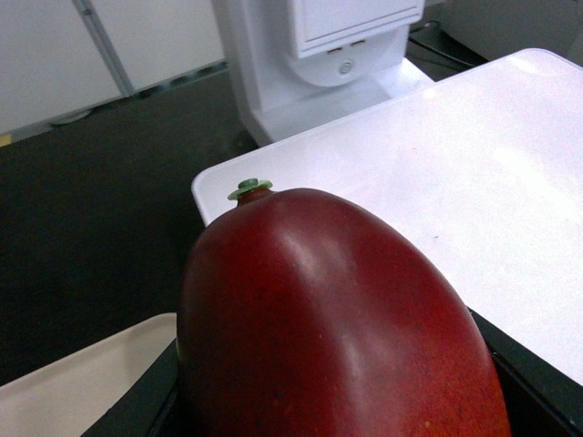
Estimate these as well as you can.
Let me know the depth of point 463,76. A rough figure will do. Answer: 34 centimetres
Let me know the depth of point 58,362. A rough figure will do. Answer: 29 centimetres
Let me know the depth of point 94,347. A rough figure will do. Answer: 29 centimetres
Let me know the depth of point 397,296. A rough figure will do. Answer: 7 centimetres
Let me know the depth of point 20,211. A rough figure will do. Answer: 41 centimetres
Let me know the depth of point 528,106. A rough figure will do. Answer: 30 centimetres
